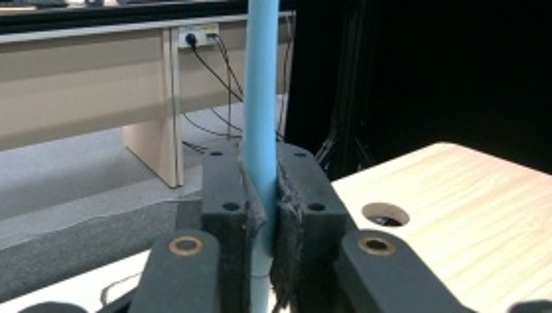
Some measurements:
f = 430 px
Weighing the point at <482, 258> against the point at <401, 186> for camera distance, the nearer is the point at <482, 258>.
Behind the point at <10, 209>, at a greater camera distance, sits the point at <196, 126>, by 1.8 ft.
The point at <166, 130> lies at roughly 5.6 ft from the camera.
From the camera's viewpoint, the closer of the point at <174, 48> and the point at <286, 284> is the point at <286, 284>.
